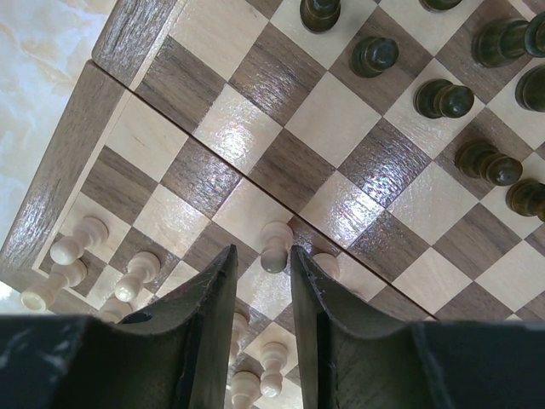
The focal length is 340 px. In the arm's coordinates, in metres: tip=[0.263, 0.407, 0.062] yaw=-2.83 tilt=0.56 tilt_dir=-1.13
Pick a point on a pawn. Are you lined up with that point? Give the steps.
Pawn: at (89, 233)
Spot straight below the gripper: (264, 250)
Gap right in the picture ≈ -0.089 m
Gap up in the picture ≈ 0.001 m
Picture right, in the arm's axes = (cos(yaw), sin(yaw)) = (cos(-2.83), sin(-2.83)) = (-0.952, -0.307)
Picture up, in the arm's axes = (-sin(yaw), cos(yaw)) = (0.307, -0.952)
Move = gap right × picture right + gap up × picture up = -0.089 × (-0.952, -0.307) + 0.001 × (0.307, -0.952) = (0.085, 0.026) m
Target = tip + move = (0.263, 0.407) + (0.085, 0.026) = (0.348, 0.433) m
Distance to move = √(0.085² + 0.026²) = 0.089 m
Lined up (within 0.02 m)? 0.089 ≥ 0.02, so no
